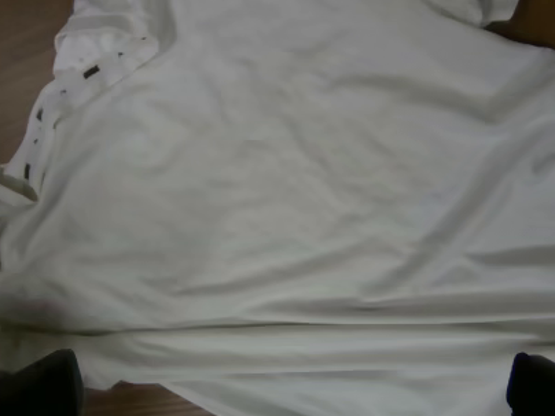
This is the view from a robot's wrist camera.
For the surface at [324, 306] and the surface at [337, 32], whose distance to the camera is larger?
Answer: surface at [324, 306]
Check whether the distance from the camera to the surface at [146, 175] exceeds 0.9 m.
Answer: No.
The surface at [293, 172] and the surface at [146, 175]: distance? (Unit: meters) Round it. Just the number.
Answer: 0.12
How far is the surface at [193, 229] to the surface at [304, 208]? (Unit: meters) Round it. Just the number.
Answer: 0.10
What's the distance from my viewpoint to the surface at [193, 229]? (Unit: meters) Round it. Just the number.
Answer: 0.37
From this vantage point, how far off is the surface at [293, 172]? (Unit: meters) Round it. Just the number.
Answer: 0.33
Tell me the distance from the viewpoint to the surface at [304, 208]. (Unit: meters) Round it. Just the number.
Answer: 0.34
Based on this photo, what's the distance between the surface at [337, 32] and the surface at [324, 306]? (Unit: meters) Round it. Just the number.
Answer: 0.21
